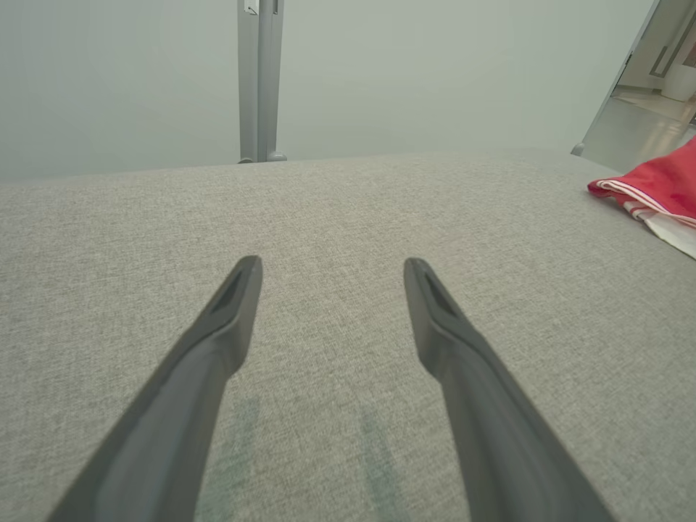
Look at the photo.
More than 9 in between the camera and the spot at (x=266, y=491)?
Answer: No.
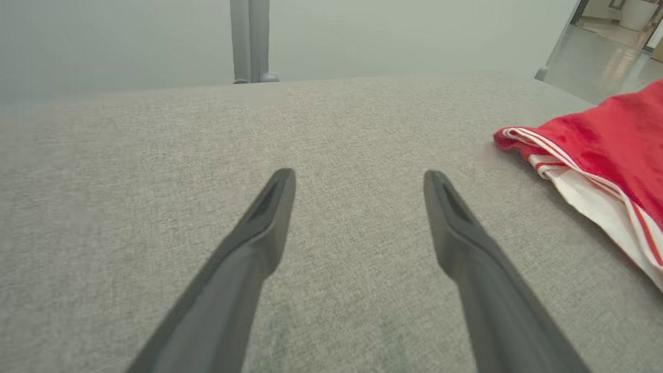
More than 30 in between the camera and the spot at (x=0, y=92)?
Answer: No.
